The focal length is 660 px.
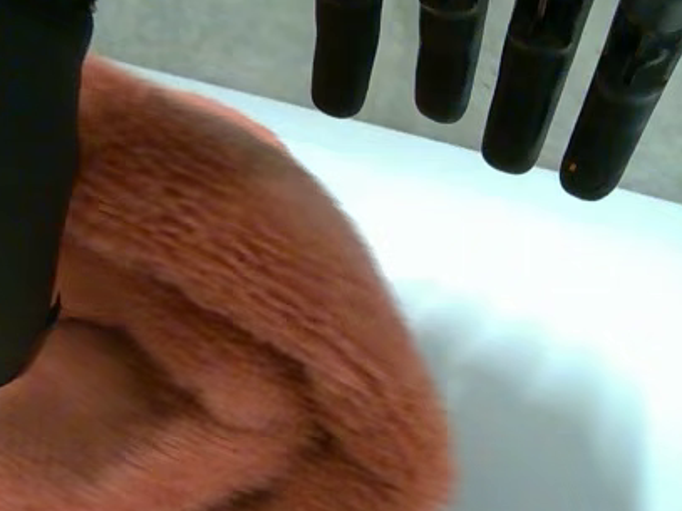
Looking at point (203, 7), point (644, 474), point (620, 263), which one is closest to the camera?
point (644, 474)

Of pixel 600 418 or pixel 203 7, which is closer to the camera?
pixel 600 418

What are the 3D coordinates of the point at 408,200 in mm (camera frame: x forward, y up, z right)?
(385, 31, 39)

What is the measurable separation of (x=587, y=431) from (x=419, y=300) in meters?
0.084

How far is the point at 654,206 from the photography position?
1.635 ft

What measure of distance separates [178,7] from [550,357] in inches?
24.01

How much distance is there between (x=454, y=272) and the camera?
28.6cm

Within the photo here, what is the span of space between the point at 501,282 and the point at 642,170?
0.322m

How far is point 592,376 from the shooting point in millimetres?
215

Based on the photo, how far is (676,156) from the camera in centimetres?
52.8

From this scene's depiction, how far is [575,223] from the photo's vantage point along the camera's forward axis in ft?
1.331

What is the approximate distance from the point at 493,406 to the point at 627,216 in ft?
1.011

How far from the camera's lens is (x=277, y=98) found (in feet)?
2.213

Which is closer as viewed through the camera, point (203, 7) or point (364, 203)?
point (364, 203)

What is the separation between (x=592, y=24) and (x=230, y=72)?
0.352 meters

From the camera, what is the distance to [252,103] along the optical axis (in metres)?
0.640

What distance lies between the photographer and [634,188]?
1.789 ft

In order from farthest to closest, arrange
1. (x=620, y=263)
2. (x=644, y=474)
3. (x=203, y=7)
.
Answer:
1. (x=203, y=7)
2. (x=620, y=263)
3. (x=644, y=474)

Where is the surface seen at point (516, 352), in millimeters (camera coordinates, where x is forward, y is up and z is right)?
(222, -33, 59)

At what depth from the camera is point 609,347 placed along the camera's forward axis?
239 mm

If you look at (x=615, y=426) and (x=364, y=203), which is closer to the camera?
(x=615, y=426)

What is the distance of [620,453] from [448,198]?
24.6 centimetres

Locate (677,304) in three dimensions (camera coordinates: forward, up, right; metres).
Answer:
(0.295, -0.022, 0.151)
